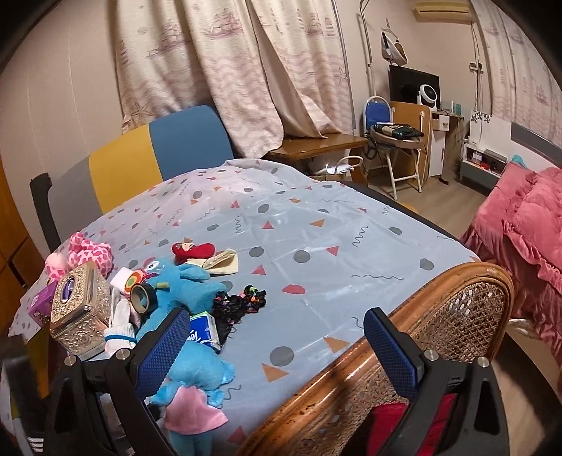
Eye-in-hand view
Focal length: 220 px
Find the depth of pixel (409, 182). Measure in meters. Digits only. 1.63
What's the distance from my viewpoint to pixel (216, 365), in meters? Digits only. 0.21
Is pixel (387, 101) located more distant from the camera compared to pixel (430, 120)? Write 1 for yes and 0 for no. 1
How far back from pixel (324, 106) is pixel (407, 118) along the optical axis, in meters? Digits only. 0.25
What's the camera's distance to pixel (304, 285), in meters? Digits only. 0.34
